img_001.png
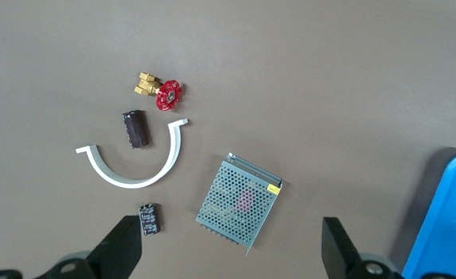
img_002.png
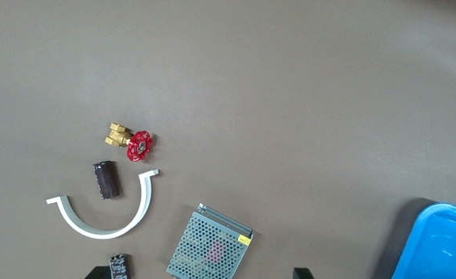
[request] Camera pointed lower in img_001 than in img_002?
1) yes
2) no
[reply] 1) yes
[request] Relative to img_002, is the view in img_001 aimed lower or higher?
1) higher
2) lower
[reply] 2) lower
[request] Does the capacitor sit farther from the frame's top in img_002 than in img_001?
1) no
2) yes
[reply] 2) yes
